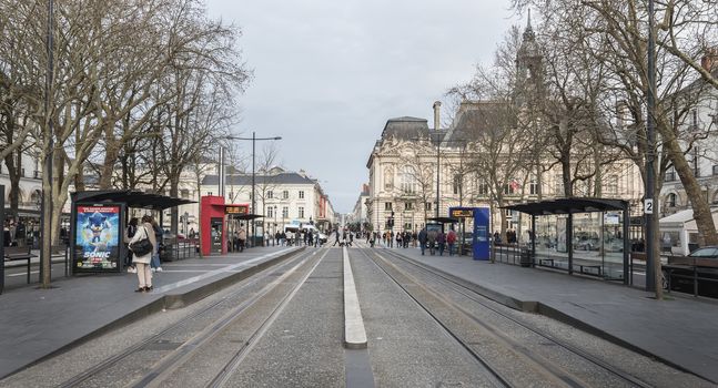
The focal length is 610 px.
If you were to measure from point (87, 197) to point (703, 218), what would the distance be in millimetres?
21377

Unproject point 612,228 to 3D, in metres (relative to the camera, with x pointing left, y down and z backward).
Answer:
(-7.55, 1.04, -18.16)

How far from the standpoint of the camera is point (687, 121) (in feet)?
174

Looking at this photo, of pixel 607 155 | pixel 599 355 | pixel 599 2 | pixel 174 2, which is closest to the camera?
pixel 599 355

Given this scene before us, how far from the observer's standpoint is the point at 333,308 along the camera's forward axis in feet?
41.5

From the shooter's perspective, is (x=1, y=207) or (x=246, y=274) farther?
(x=246, y=274)

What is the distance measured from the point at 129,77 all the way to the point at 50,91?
8.77m

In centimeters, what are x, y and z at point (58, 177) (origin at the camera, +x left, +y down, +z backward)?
(1513, -81, -3059)

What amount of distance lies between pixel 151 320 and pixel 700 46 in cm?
1578

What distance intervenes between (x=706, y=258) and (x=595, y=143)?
782cm

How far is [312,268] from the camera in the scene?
2623 centimetres

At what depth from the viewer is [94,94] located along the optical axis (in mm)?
22250

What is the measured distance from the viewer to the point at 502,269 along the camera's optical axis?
24.1 metres

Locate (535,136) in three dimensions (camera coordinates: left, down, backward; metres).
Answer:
(-8.74, -2.83, -30.14)

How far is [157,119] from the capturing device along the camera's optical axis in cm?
3441

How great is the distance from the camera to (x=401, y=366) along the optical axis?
7.32 meters

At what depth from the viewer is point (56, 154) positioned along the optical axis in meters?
25.4

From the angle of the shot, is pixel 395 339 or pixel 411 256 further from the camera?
pixel 411 256

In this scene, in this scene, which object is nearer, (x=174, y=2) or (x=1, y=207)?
(x=1, y=207)

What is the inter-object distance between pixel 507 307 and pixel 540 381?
22.1ft

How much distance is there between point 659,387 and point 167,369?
18.0 feet

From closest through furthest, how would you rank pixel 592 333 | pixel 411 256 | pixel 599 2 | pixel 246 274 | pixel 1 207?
pixel 592 333
pixel 1 207
pixel 599 2
pixel 246 274
pixel 411 256

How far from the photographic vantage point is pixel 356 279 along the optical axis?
800 inches
